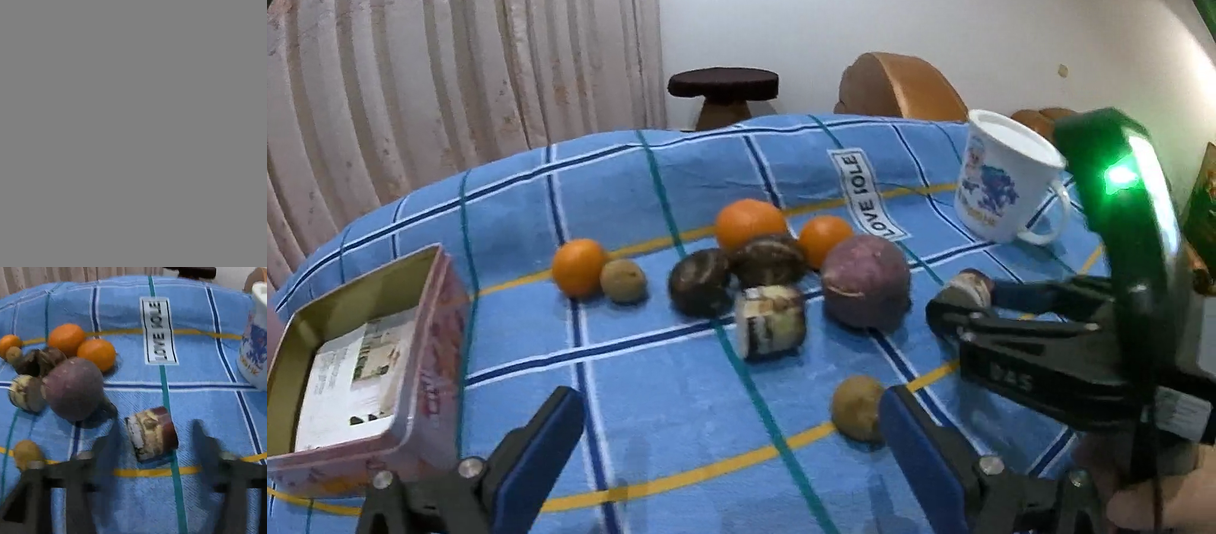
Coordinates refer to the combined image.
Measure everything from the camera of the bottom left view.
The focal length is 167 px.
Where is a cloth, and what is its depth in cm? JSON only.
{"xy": [207, 505], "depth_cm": 9.0}
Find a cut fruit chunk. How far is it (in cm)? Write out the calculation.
Position in the image: (152, 434)
Edge pixels: (131, 442), (174, 425)
Span in pixels = √((174 − 131)² + (442 − 425)²) = 46 px
Physical span ≈ 2.9 cm
Depth = focal length × physical span / span in pixels = 167 × 2.9 / 46 = 10.5 cm
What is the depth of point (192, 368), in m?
0.179
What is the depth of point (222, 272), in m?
1.724
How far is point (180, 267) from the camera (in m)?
1.426
